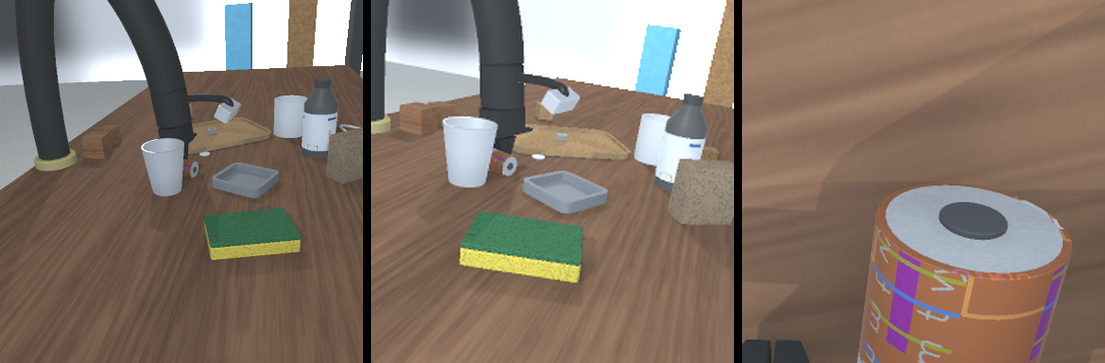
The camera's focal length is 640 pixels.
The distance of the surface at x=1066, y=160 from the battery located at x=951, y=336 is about four centimetres.
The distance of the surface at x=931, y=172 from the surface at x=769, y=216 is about three centimetres.
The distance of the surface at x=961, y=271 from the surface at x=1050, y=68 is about four centimetres.
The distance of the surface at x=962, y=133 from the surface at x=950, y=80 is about one centimetre.
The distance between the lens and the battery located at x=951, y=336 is ten centimetres.
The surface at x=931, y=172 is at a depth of thirteen centimetres.
